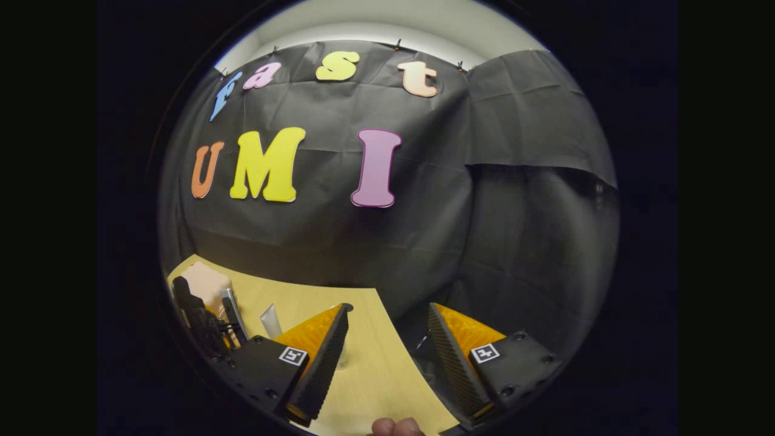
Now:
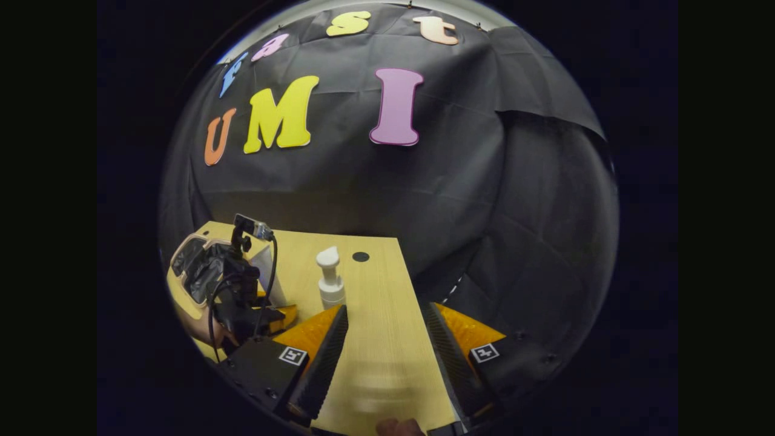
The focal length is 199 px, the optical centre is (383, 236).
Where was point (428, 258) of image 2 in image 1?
[404, 305]
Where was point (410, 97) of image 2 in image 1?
[388, 160]
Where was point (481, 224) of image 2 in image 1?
[452, 271]
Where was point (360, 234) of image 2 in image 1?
[342, 286]
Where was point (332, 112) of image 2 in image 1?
[317, 171]
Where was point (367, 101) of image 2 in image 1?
[349, 163]
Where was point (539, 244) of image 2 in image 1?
[508, 283]
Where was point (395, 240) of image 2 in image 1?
[373, 290]
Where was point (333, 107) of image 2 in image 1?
[317, 165]
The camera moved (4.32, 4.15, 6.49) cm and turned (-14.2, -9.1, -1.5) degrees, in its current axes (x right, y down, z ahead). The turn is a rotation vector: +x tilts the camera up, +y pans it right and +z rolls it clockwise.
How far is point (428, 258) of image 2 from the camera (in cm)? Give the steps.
Match in image 1: (404, 305)
Lens distortion: too large to triangulate
Estimated depth ≈ 89.4 cm
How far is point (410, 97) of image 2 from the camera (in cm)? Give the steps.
Match in image 1: (388, 160)
Lens distortion: too large to triangulate
Estimated depth ≈ 52.2 cm
